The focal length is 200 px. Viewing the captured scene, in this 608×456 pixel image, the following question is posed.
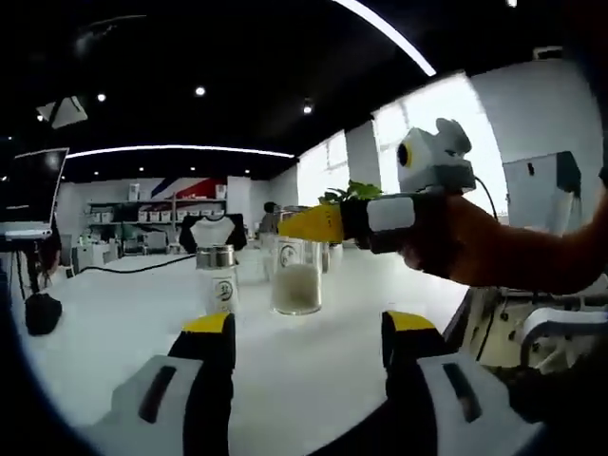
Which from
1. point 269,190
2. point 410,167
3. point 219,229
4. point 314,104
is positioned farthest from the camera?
point 269,190

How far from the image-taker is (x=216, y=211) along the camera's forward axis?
15.376 ft

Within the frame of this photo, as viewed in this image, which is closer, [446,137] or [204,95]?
[446,137]

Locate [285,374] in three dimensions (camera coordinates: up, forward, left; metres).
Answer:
(-0.103, 0.110, 0.017)

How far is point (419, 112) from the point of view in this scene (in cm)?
204.3

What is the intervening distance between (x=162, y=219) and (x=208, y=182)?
5.230 feet

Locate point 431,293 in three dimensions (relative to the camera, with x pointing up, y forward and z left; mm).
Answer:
(-97, 242, -178)

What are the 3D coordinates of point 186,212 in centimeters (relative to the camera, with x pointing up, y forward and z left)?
(36.1, 427.1, 307.4)

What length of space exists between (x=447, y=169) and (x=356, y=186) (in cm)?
91.8

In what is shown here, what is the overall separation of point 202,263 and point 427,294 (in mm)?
294

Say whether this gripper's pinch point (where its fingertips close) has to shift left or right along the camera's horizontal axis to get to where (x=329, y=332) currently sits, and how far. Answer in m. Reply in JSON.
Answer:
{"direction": "right", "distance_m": 0.021}

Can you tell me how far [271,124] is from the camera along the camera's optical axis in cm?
344.6

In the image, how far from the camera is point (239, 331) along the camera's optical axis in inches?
6.98

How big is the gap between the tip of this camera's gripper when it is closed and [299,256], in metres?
0.04

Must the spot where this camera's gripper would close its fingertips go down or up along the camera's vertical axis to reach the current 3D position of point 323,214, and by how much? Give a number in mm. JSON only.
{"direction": "up", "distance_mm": 59}

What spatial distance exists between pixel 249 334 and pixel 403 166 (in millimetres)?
225

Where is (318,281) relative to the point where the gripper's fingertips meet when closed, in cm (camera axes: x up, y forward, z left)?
(0.4, 4.2, -1.0)

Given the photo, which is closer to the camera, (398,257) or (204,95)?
(398,257)

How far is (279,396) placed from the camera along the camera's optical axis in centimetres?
8.7

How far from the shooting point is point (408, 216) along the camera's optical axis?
118mm

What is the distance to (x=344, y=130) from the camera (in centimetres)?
325.5

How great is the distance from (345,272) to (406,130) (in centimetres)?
260.9

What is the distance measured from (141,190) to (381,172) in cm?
549.4

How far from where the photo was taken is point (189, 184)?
4.50m

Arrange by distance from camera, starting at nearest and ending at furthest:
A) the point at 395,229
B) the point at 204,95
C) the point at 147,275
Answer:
the point at 395,229 < the point at 147,275 < the point at 204,95

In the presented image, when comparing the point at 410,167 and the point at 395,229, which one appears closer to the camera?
the point at 395,229

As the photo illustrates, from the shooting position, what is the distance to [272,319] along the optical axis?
8.30 inches
